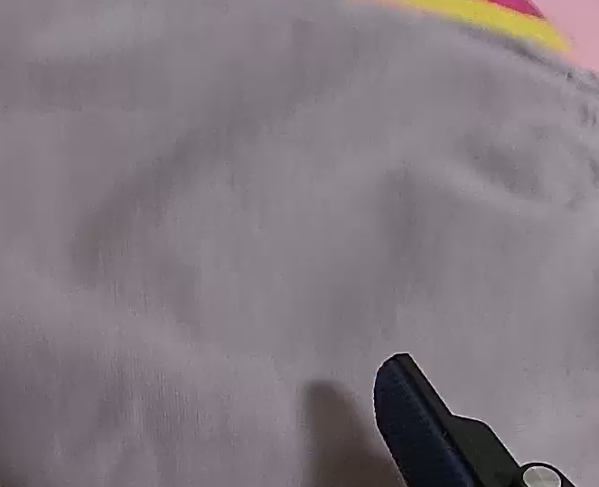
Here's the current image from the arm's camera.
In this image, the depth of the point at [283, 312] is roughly 15.8 centimeters.
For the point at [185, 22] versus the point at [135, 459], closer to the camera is the point at [135, 459].
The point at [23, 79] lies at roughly 19.3 centimeters from the camera.
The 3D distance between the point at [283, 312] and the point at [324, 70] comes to 12.1 centimeters.
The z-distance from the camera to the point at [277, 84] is 22.1 centimeters.
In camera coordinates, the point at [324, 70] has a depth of 23.3 centimeters.
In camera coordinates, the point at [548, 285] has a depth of 18.3 centimeters.
